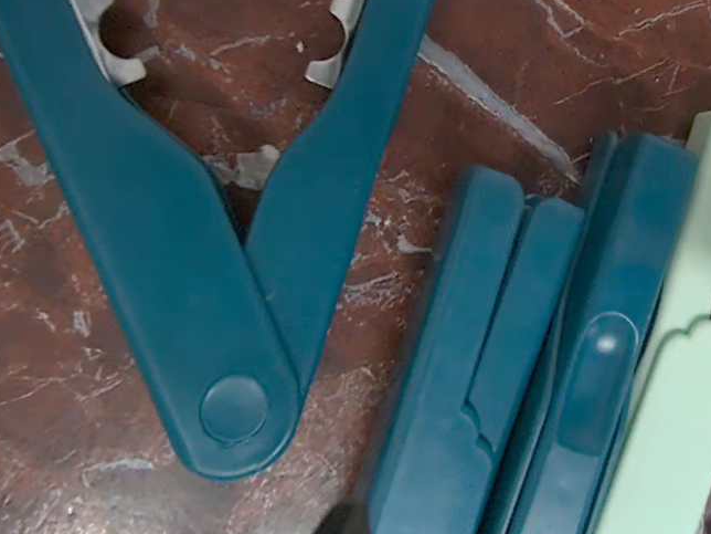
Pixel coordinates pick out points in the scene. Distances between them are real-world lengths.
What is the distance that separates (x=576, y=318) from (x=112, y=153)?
12.2 centimetres

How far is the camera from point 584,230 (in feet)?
0.675

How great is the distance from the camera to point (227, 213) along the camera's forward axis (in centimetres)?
19.6

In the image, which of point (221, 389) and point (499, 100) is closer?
point (221, 389)

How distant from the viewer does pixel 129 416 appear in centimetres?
22.7

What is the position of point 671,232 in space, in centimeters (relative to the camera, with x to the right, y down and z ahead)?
(8.9, -0.8, 19.7)

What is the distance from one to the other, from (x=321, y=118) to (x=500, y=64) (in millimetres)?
61

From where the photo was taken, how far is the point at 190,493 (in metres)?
0.230

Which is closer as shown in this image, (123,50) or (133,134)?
(133,134)

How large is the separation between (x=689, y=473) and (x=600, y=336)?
0.163 feet

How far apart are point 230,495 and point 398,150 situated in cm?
9.9

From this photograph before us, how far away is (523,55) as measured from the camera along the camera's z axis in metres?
0.220

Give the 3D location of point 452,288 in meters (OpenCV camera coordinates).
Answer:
(0.027, 0.005, 0.201)

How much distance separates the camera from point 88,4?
0.193 metres

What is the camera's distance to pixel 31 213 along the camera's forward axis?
0.720ft

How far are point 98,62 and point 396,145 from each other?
8.0 centimetres

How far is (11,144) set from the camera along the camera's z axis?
0.217m

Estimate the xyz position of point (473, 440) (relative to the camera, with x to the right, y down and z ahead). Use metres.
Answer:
(0.033, 0.042, 0.206)

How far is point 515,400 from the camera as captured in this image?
20.9cm

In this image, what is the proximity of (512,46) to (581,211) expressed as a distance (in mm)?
54

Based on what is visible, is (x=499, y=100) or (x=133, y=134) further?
(x=499, y=100)
